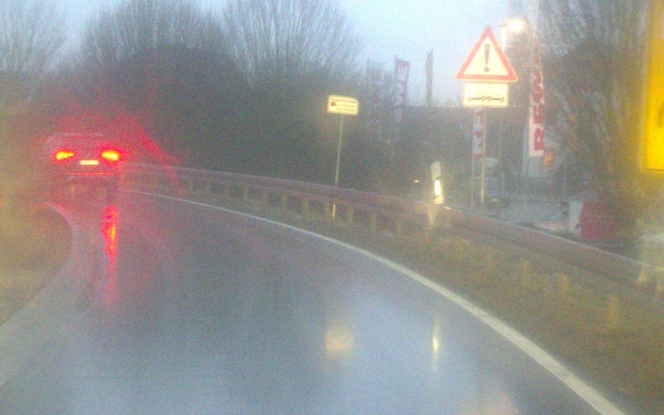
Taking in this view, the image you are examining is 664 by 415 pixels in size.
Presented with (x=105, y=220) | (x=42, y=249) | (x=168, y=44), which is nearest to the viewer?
(x=42, y=249)

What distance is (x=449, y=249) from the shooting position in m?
23.7

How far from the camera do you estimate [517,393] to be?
2235 centimetres

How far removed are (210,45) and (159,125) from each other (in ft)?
36.1

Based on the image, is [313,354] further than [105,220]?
No

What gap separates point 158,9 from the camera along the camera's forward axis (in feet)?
195

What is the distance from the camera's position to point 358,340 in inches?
1300

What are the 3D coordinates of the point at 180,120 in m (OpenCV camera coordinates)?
(-5.46, -3.11, 60.51)

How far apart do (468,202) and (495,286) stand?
11.1 feet

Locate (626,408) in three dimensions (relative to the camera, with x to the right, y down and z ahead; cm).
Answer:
(175, 119, 997)

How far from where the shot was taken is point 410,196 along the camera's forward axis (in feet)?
70.8

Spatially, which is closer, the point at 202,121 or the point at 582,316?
the point at 582,316

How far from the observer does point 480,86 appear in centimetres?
2218

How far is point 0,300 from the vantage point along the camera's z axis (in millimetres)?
14435

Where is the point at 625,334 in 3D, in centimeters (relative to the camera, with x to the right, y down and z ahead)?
(243, 105, 1388)

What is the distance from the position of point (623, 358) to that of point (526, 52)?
9939 millimetres

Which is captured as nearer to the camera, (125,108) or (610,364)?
(610,364)

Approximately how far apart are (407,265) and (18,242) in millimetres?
5473

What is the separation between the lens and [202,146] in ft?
200

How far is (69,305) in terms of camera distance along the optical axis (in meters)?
14.5

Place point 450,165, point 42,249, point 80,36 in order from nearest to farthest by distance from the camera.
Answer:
point 42,249 < point 450,165 < point 80,36

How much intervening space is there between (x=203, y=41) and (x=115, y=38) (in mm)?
3072

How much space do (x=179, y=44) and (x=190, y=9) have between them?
5.93 ft
